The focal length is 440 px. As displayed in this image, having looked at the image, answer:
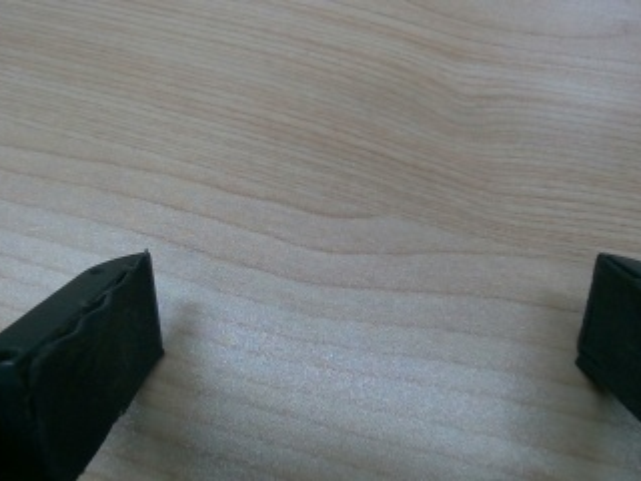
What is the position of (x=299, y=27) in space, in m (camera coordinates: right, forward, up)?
(-0.007, 0.143, 0.070)

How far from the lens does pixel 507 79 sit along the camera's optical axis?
131 mm

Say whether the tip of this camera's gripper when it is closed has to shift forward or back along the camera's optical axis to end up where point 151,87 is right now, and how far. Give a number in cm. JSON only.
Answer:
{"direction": "forward", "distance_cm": 2.0}

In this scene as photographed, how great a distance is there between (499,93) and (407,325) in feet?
0.255

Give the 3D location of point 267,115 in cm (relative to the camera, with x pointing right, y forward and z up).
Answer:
(-1.5, 12.6, 3.6)

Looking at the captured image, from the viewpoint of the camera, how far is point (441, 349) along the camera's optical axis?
0.095 metres

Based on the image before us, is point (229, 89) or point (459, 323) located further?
point (229, 89)

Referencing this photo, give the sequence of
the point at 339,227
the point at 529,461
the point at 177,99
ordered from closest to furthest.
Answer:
the point at 529,461 → the point at 339,227 → the point at 177,99

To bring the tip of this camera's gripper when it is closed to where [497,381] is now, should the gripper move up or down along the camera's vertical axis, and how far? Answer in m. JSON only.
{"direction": "down", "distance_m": 0.024}

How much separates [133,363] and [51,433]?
19 millimetres

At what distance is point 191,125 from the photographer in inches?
4.92

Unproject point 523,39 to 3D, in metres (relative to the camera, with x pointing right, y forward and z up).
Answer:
(0.066, 0.138, 0.065)

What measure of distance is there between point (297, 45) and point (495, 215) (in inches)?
3.23

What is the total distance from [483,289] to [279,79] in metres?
0.085

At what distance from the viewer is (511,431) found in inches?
3.43

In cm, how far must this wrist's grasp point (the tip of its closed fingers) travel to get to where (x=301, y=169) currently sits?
3.1

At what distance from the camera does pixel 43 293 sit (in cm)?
10.3

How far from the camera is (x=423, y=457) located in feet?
0.280

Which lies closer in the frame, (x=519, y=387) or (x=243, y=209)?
(x=519, y=387)

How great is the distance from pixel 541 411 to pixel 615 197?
6.1 cm

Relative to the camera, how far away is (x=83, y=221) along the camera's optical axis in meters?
0.112

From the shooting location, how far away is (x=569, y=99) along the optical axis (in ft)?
0.414

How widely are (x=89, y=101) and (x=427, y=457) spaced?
0.131 m

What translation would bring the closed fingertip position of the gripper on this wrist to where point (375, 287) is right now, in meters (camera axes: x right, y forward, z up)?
(0.002, -0.011, -0.005)

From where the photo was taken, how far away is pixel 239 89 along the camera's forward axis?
0.430ft

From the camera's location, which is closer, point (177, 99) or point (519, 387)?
point (519, 387)

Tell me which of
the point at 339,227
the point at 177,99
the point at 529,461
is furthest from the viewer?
the point at 177,99
